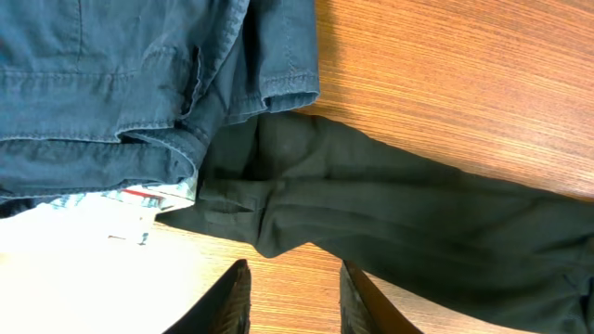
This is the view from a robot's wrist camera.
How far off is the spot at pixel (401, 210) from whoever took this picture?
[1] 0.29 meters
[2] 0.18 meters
1

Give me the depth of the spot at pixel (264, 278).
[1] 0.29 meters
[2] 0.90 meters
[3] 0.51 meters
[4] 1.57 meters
1

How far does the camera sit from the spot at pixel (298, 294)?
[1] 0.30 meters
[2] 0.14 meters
1

